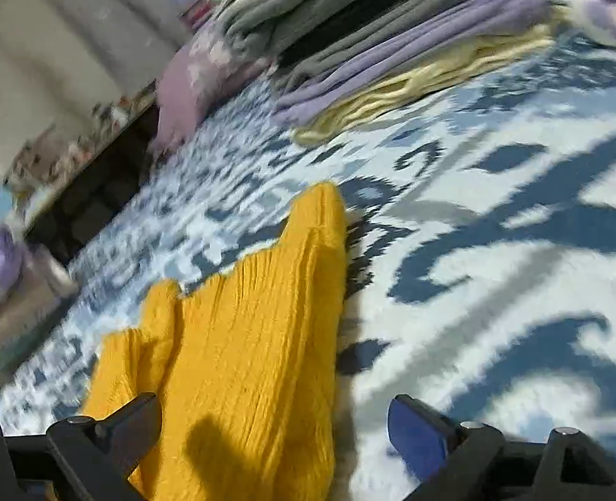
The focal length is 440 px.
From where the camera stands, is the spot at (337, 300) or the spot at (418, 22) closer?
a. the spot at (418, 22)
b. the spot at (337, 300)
b
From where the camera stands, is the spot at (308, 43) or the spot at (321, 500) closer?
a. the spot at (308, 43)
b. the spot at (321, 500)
b
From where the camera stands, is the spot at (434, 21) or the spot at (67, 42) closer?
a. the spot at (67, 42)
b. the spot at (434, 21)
b
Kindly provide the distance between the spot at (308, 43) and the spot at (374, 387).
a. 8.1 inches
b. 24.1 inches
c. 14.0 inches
c
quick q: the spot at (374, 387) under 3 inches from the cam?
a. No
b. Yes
a
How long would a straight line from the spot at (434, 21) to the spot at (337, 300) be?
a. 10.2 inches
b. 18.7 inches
a
